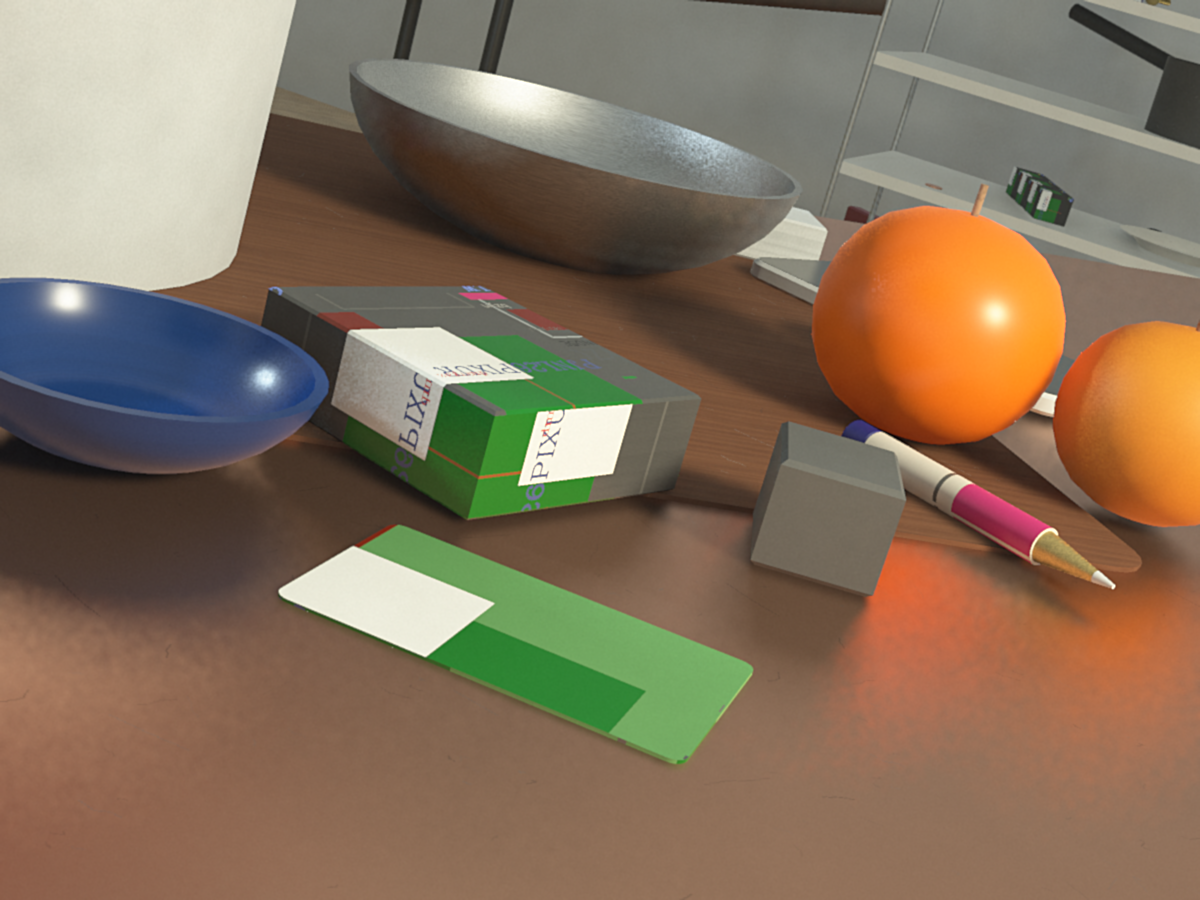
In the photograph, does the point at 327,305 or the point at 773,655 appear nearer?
the point at 773,655

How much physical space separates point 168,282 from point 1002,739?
27.1cm

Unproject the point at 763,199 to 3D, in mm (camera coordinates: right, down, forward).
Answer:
(59, -91, 643)

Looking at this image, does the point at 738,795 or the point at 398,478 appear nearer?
the point at 738,795

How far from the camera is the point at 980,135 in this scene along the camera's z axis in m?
3.848

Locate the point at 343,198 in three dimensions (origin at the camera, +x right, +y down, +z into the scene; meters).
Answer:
(-0.098, -0.096, 0.679)

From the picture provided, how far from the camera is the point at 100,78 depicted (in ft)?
1.505

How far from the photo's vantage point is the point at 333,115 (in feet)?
14.158

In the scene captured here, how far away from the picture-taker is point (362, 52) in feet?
14.368

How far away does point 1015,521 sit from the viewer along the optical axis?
1.584 ft

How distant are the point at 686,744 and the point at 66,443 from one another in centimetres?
13.8

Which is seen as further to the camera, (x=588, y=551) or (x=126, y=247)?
(x=126, y=247)

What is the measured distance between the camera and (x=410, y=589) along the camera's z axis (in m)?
0.360

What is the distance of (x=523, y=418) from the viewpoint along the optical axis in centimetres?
40.1

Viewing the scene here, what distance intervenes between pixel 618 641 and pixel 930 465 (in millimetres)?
174

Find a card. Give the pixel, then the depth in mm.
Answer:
(526, 639), 352 mm

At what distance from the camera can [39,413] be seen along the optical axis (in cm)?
34.8

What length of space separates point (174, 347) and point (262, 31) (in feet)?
0.410
